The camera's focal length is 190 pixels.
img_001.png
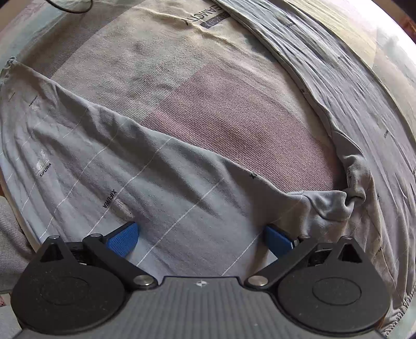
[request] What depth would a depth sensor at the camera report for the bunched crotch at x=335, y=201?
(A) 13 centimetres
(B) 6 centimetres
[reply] A
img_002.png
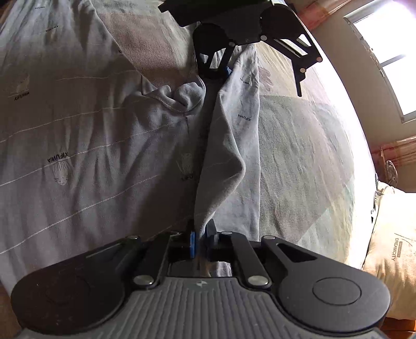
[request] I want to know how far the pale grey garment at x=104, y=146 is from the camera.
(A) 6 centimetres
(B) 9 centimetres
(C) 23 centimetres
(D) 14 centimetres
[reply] D
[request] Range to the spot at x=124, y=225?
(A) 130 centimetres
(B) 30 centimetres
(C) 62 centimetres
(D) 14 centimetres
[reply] D
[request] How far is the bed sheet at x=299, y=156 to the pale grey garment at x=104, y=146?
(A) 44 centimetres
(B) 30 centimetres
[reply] B
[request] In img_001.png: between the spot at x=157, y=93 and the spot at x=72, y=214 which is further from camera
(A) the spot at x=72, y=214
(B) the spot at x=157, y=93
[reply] B
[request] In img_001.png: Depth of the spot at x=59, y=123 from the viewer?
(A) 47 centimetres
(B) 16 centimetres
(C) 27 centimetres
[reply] B
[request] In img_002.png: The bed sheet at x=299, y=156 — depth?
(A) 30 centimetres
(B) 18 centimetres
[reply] A
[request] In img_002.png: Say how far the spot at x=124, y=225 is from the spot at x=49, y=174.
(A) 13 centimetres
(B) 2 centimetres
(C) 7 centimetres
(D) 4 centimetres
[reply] C
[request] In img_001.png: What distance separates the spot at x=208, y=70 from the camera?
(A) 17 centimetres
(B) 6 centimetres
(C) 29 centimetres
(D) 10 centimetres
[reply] A
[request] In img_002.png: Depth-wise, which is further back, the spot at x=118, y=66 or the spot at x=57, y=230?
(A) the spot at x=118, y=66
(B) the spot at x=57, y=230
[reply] A
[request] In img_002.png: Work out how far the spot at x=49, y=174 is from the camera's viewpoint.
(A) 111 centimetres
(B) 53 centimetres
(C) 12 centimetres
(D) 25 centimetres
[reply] C
